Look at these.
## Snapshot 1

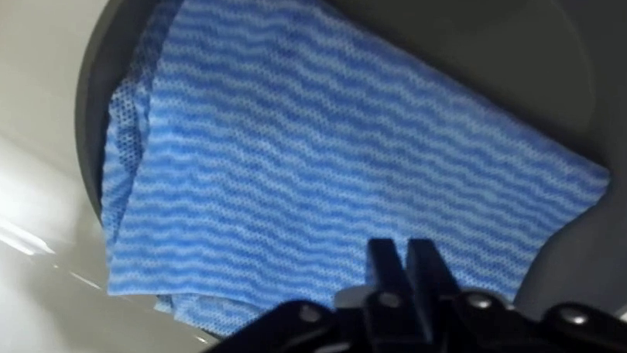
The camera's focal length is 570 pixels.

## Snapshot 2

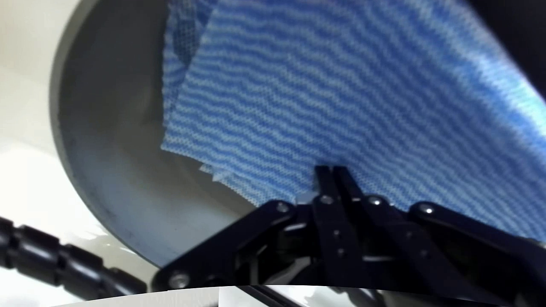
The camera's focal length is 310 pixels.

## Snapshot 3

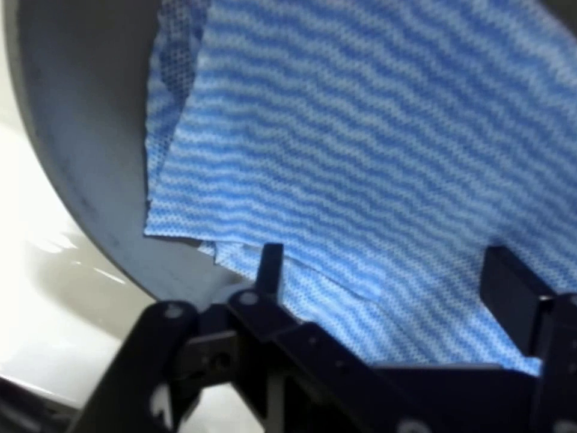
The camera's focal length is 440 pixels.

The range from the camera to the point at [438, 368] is 9.5 cm.
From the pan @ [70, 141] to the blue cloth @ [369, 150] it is 9.3 cm.
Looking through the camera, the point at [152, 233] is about 16.1 cm away.
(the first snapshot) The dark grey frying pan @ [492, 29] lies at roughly 20.0 cm from the camera.
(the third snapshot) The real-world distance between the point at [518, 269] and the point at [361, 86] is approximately 7.7 cm.
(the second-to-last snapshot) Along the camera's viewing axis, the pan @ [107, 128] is 13.4 cm out.
